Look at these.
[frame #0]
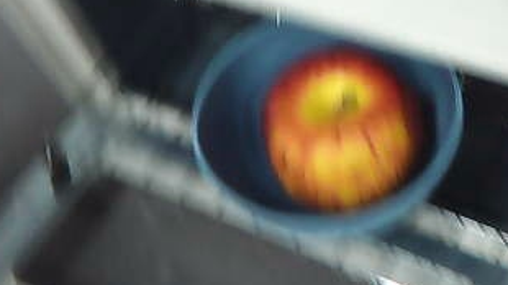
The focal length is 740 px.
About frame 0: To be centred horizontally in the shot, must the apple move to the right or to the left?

Left.

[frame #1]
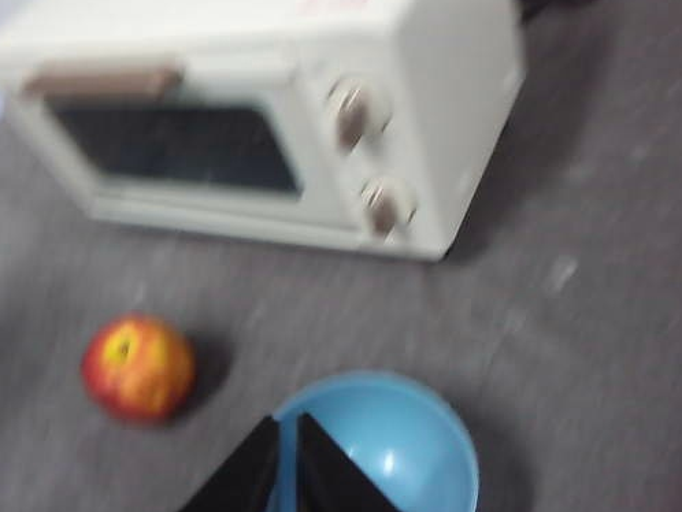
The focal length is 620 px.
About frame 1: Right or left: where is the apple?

Left.

